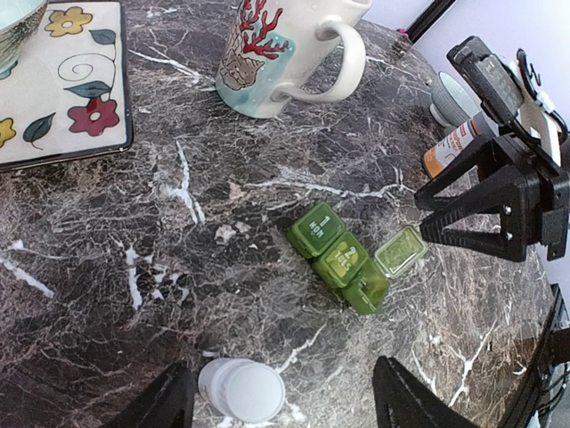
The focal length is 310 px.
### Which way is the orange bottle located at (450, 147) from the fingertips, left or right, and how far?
206 mm right.

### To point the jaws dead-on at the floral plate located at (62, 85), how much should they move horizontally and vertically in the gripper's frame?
176 mm left, 106 mm up.

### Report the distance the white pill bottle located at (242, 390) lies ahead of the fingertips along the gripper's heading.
14 mm.

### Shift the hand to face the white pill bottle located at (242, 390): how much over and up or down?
18 mm left, 31 mm down.

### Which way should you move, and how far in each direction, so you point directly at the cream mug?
2 mm right, 115 mm up.

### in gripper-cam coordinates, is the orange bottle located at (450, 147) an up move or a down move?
Up.

